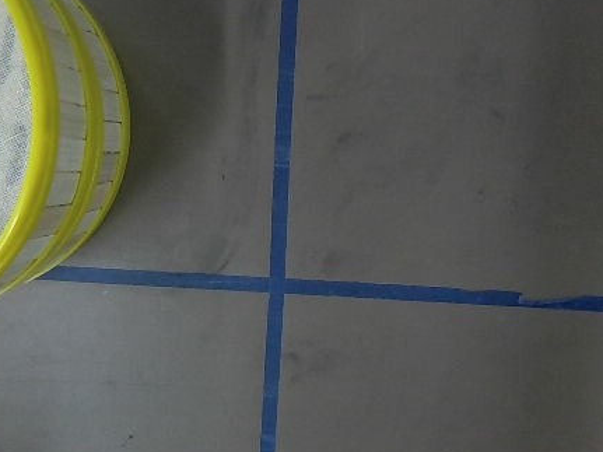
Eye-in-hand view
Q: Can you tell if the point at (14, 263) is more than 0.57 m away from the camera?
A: No.
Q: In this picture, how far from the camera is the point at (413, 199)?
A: About 0.406 m.
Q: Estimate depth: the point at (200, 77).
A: About 0.399 m.
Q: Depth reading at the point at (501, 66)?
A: About 0.395 m.
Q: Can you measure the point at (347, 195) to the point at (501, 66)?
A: About 0.120 m.
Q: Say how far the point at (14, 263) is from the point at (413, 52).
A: About 0.255 m.
